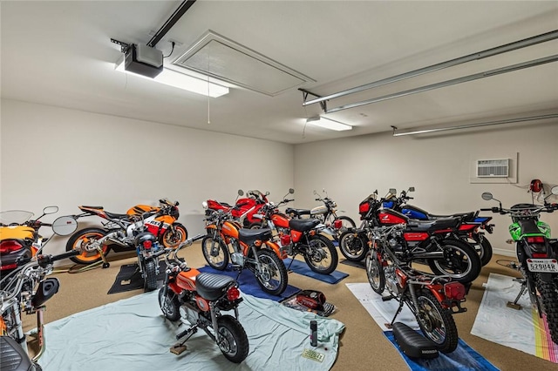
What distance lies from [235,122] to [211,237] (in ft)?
8.26

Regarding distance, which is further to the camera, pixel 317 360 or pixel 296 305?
pixel 296 305

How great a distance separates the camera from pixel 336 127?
524 cm

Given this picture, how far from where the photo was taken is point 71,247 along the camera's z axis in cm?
389

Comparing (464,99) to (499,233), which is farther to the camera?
(499,233)

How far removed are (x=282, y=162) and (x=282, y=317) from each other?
18.8ft

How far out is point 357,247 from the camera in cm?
426

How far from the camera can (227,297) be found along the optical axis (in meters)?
1.81

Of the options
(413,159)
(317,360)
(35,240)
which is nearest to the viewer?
(317,360)

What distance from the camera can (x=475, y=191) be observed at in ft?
16.1

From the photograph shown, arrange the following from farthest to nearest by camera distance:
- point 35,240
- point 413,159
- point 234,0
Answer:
1. point 413,159
2. point 35,240
3. point 234,0

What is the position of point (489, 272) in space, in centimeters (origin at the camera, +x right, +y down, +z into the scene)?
(326, 134, 374)

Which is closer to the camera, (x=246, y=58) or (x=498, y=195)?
(x=246, y=58)

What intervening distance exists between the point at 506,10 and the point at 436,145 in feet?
13.6

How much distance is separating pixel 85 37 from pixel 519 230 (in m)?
4.42

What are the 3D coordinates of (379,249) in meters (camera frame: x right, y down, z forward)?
(1.08, 0.69, 2.60)

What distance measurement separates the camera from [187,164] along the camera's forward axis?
5.64m

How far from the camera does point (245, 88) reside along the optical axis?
3006 millimetres

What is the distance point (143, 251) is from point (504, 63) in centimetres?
444

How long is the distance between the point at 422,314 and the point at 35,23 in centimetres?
386

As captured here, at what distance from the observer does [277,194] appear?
7.73 meters

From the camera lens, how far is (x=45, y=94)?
343cm

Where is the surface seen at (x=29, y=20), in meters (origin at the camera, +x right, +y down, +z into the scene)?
(-1.85, -1.22, 1.79)
